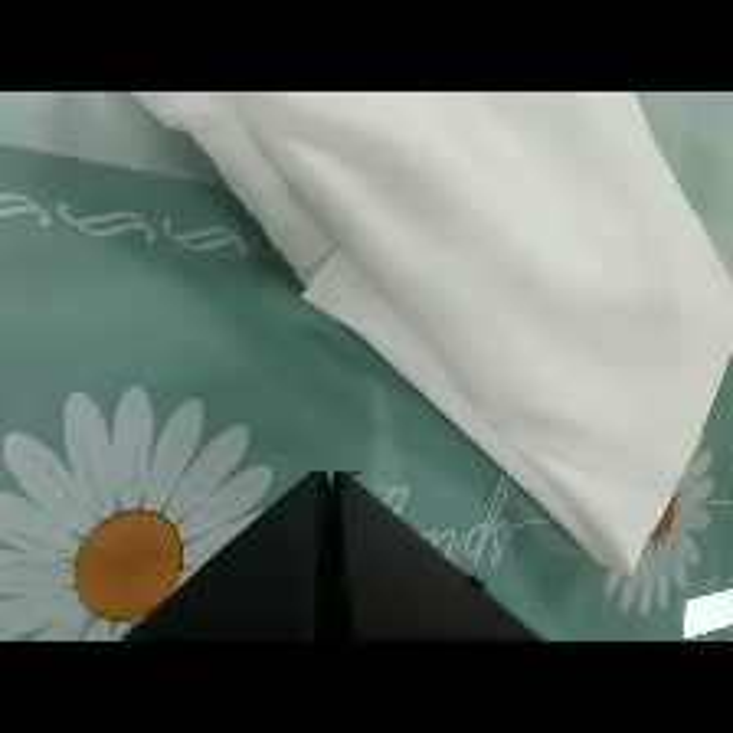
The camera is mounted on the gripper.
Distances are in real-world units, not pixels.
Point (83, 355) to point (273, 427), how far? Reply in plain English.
I get 76 mm.
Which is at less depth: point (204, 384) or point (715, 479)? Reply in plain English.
Point (204, 384), by the look of it.
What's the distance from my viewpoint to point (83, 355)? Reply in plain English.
The camera is 250 mm from point (83, 355).
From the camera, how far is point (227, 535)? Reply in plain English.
Roughly 283 mm from the viewpoint.
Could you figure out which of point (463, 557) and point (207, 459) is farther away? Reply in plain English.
My answer is point (463, 557).
